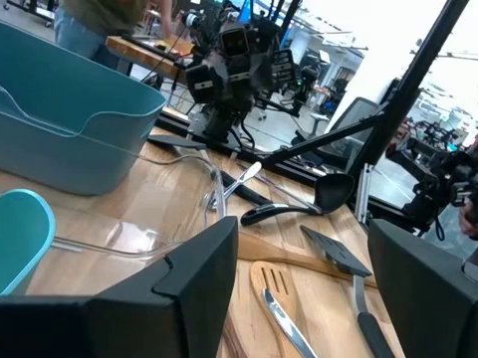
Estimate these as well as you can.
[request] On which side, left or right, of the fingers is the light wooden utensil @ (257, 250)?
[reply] Left, no doubt.
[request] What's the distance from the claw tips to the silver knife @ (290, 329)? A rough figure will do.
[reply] Roughly 0.24 m.
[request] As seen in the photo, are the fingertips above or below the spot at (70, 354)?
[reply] The fingertips appear above the spot at (70, 354) in the photo.
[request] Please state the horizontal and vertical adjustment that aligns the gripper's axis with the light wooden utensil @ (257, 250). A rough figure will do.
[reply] Shift 0.04 m left and 0.17 m down.
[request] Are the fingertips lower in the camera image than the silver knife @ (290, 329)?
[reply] No.
